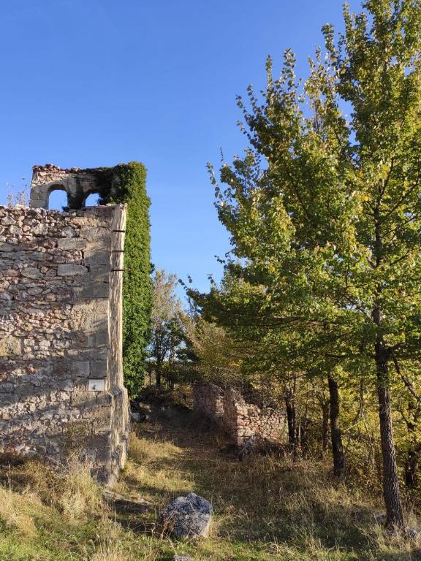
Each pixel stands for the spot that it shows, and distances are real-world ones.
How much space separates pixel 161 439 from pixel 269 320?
27.9 ft

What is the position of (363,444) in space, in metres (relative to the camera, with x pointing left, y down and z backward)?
(-4.15, 4.45, -10.22)

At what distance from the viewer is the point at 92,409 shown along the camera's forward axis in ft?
23.3

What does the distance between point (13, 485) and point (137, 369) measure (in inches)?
360

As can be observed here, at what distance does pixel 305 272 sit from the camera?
588 centimetres

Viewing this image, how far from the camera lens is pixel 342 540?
5.93m

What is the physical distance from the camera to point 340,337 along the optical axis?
22.8ft

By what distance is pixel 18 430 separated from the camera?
694 centimetres

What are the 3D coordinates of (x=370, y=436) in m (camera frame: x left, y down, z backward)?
(-3.81, 3.72, -8.99)

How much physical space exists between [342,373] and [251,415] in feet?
21.0

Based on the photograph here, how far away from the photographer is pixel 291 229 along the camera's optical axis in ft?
21.0

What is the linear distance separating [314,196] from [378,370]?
10.9 feet

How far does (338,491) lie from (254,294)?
184 inches

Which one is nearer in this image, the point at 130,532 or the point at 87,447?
the point at 130,532

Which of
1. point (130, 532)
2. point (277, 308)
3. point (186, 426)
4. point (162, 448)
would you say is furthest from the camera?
point (186, 426)

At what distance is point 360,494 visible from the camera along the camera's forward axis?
827 cm

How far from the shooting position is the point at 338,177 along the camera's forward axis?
6.22m

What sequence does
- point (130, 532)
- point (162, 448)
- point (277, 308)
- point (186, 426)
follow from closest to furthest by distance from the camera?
point (130, 532) → point (277, 308) → point (162, 448) → point (186, 426)

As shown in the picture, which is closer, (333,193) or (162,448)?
(333,193)

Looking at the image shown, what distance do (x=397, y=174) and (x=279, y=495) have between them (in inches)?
261

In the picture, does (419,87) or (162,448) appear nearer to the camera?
(419,87)

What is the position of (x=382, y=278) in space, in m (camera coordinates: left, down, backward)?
(-2.73, -0.03, -6.04)

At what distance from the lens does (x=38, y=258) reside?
748 centimetres
